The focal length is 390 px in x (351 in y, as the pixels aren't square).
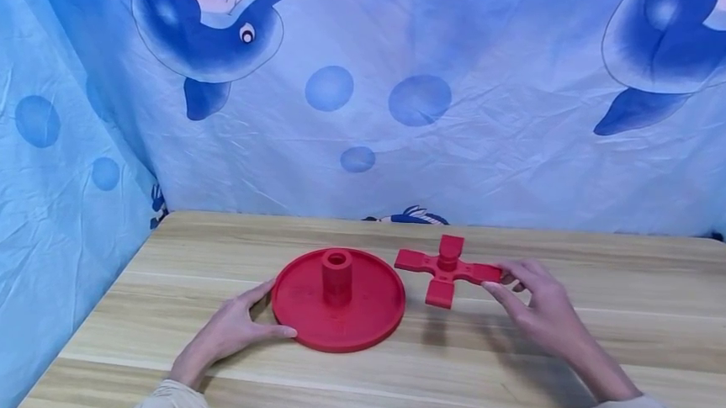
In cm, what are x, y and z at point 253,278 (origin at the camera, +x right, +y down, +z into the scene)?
(-17.9, 13.7, 62.0)

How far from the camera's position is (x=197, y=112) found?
618mm

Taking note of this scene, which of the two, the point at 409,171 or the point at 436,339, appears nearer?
the point at 436,339

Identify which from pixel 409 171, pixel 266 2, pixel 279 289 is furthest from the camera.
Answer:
pixel 409 171

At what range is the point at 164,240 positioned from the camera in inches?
27.20

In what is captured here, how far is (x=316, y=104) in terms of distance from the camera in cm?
59.8

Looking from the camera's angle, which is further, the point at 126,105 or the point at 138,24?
the point at 126,105

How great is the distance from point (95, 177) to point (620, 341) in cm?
78.8

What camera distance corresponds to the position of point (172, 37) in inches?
21.18

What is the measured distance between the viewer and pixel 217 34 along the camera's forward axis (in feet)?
1.749

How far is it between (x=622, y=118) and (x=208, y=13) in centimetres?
59.6

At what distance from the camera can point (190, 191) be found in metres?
0.735

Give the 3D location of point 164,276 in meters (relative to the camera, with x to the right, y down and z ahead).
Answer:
(-0.327, 0.134, 0.609)

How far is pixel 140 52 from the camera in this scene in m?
0.559

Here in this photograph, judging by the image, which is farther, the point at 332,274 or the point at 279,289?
the point at 279,289

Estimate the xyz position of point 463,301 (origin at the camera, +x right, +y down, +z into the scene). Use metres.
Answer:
(0.147, 0.161, 0.597)

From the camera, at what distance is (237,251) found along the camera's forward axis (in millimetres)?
674

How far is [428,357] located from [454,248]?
6.38 inches

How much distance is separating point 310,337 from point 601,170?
1.718 feet

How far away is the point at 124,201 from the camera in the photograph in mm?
633

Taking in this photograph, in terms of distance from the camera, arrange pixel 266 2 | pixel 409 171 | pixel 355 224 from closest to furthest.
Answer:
pixel 266 2, pixel 409 171, pixel 355 224

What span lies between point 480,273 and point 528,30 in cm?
34.2

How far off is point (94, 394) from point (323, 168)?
0.485 meters
